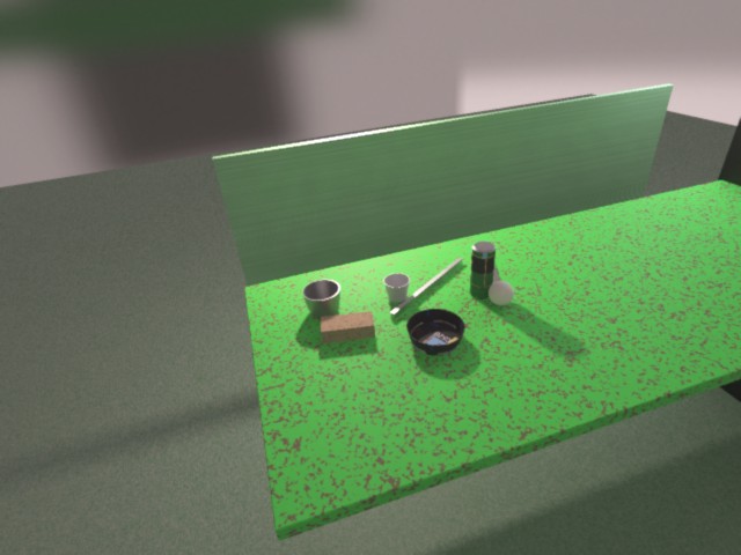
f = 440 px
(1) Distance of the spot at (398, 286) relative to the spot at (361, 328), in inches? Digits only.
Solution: 7.7
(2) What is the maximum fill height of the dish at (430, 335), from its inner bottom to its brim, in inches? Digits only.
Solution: 1.2
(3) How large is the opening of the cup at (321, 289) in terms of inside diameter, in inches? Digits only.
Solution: 3.3
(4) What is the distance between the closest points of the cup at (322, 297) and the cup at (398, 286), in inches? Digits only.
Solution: 4.2
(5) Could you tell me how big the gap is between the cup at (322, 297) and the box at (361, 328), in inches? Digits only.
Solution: 1.0
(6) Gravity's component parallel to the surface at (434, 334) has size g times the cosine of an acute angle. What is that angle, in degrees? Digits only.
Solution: 90
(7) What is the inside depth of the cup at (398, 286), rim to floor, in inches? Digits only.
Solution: 1.6
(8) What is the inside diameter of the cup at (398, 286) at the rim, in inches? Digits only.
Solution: 2.4
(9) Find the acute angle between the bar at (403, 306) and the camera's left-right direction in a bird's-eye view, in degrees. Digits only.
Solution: 49
